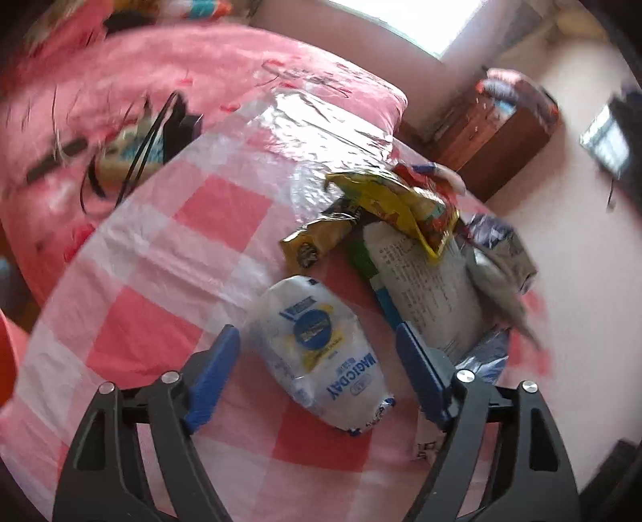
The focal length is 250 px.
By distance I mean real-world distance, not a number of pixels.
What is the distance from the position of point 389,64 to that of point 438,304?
2.546 metres

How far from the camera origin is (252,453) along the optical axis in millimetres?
95

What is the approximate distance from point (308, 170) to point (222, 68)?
0.606 m

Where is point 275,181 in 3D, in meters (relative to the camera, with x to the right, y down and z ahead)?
(-0.035, -0.068, 0.197)

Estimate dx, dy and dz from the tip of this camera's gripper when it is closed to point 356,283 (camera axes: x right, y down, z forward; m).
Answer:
(0.028, -0.020, 0.044)

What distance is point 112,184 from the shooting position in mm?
228

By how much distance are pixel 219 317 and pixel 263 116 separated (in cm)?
23.5

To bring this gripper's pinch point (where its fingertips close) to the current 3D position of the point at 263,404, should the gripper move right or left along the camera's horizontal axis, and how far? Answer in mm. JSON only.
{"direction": "left", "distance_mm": 28}

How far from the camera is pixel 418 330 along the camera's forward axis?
14.5 cm

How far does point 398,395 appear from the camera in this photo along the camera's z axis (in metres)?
0.141

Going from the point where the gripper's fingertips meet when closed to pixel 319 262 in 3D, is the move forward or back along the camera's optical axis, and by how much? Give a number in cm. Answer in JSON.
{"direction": "forward", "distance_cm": 4.1}

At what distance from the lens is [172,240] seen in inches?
5.39

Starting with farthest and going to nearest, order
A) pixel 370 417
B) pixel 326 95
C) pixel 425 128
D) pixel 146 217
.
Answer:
pixel 425 128 > pixel 326 95 > pixel 146 217 > pixel 370 417

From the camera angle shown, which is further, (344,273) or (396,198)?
(344,273)

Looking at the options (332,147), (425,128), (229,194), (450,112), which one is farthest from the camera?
(425,128)

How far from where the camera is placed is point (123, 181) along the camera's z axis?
0.771 feet

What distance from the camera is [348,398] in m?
0.105

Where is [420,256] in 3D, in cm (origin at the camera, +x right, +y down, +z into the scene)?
(6.9, -0.4, 15.4)

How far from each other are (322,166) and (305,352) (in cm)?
18.4

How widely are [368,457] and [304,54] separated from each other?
1.379 meters

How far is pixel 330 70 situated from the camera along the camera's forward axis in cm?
81.2

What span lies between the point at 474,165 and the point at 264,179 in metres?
1.548

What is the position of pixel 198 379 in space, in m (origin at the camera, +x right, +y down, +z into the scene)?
(-0.041, 0.040, 0.070)

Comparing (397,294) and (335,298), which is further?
(397,294)

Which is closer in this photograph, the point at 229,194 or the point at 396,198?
the point at 396,198

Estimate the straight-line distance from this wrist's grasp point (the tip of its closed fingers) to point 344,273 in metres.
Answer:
0.056

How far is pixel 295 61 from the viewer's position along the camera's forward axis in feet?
2.400
